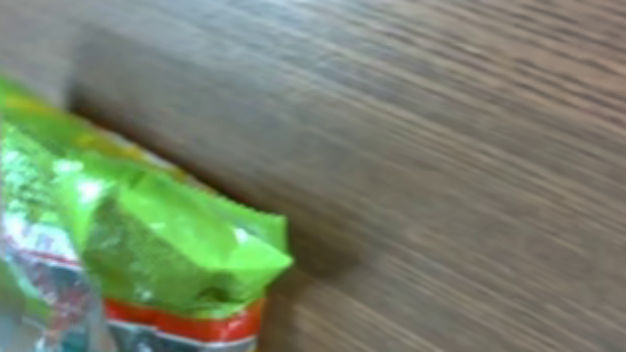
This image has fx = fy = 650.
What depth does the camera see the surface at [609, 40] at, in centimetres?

approx. 17.4cm

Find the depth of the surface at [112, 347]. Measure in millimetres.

approx. 238mm

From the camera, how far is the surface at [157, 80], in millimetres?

approx. 238mm

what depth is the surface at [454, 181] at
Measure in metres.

approx. 0.197m

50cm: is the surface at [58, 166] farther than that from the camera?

nope

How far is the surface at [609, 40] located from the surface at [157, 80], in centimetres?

approx. 14.8cm

